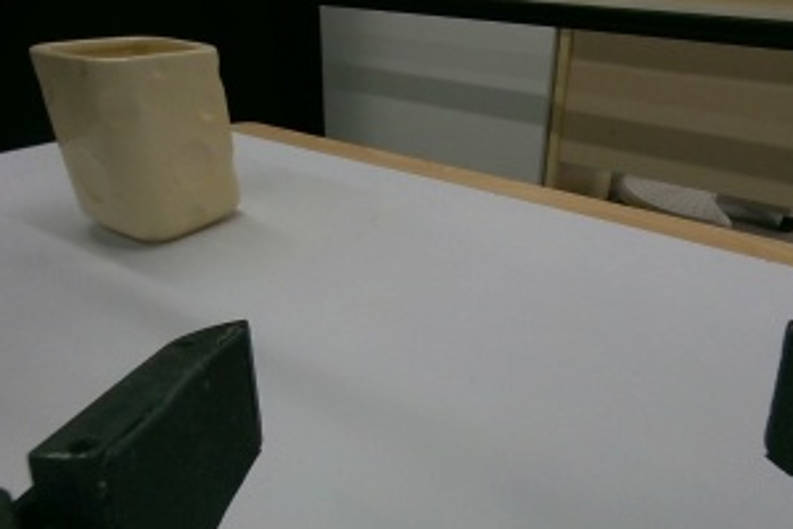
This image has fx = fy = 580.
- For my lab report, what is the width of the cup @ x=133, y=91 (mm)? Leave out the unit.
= 101
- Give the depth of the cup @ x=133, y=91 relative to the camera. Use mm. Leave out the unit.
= 315
